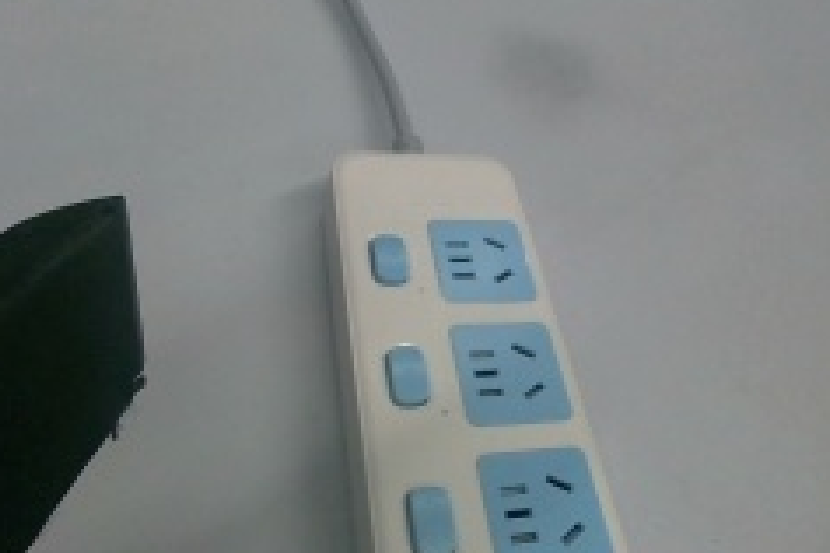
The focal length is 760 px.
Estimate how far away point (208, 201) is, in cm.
28.5
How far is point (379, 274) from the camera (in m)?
0.24
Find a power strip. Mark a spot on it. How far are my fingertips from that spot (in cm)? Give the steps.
Where the fingertips would meet: pixel (506, 215), depth ≈ 11.2 cm
Power strip: pixel (485, 512), depth ≈ 20.5 cm
Forward = object depth - fingertip depth = 20.5 - 11.2 = 9.3 cm
Right of the fingertips ≈ 0.3 cm
Down from the fingertips ≈ 8.6 cm
Total distance = √(forward² + right² + down²) = √(9.3² + 0.3² + 8.6²) = 12.7 cm
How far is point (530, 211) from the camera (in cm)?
32.1
